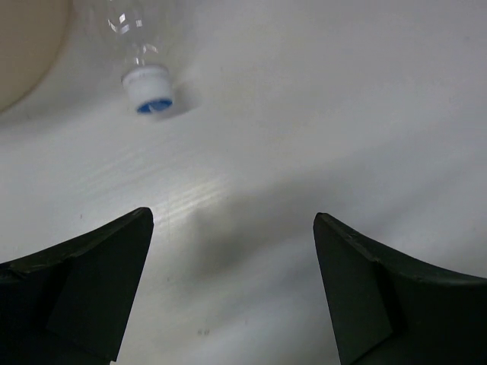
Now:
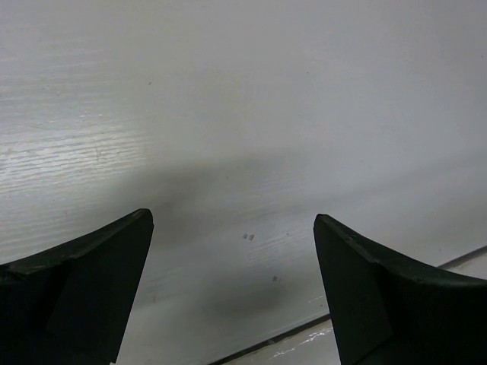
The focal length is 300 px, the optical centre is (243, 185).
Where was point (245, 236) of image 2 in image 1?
[199, 332]
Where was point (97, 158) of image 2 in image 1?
hidden
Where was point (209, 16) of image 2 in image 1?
[117, 137]
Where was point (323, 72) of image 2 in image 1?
[244, 142]
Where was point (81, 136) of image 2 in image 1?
hidden
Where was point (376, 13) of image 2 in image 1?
[293, 55]
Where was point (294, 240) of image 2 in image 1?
[256, 326]
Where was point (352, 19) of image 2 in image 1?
[265, 74]
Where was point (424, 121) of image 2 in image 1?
[396, 146]
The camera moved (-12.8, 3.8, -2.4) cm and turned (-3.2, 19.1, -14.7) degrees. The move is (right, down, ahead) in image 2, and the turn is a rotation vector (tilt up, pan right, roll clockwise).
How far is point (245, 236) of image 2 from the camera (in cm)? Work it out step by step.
Same point in image 1: (199, 332)
Lens distortion: small
Corrected for the turn = (199, 332) rotated by (3.2, -19.1, 14.7) degrees = (51, 299)
Parallax in x = 51 − 245 = -194 px
Pixels from centre = 51 − 243 = -192 px
Depth = (focal length × move right − pixels from centre × move ahead) / parallax = (300 × (-12.8) − (-192) × (-2.4)) / (-194) = (-3840 − 460.8) / (-194) = -4300.8 / (-194) = 22.2 cm
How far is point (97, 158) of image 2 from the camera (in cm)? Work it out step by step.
Same point in image 1: hidden, so can't triangulate
Depth ≈ 18.5 cm
